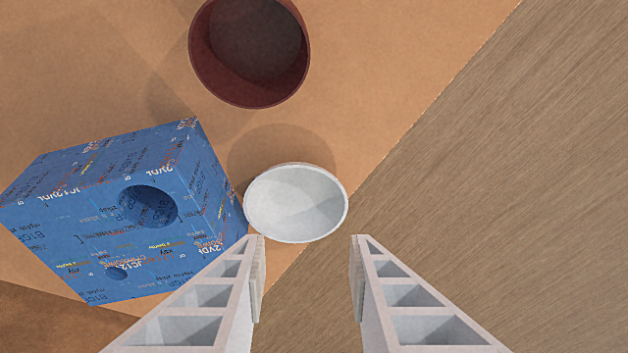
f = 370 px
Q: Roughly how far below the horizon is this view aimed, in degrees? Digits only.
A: 53
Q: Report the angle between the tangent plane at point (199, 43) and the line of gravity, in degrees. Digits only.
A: 5
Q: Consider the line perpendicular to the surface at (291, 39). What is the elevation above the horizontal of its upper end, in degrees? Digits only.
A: 90
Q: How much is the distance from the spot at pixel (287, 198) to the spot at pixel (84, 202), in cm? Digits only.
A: 16.7
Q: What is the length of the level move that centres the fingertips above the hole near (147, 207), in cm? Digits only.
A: 15.1
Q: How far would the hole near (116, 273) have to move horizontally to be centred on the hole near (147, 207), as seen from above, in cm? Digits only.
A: 8.8
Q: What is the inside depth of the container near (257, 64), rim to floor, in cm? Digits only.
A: 3.9
